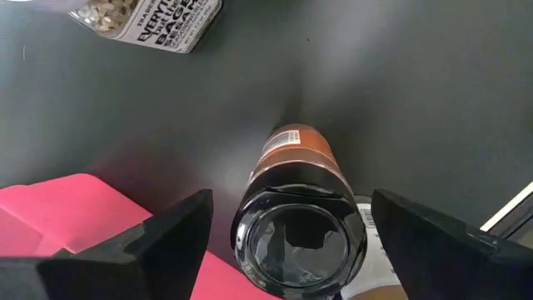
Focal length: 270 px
What about the black lid located at (300, 241), within 5 centimeters of the jaw tips? Return JSON.
Answer:
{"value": true}
